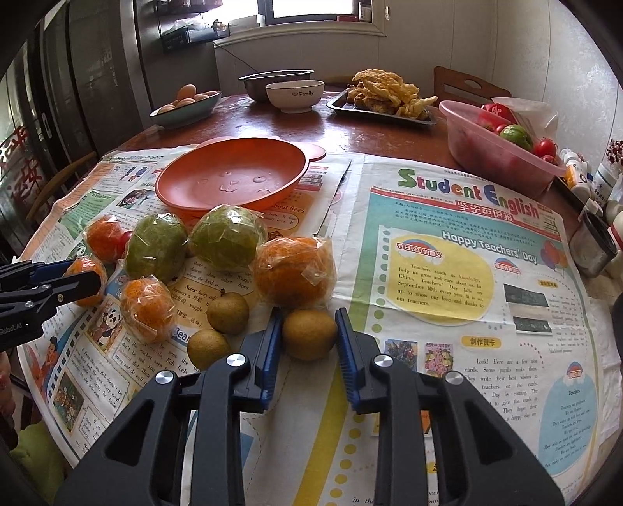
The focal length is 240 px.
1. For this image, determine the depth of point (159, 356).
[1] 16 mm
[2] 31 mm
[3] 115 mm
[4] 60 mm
3
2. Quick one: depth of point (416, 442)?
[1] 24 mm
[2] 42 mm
2
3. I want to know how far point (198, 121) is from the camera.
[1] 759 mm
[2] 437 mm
2
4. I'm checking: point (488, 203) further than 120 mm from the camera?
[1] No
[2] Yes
2
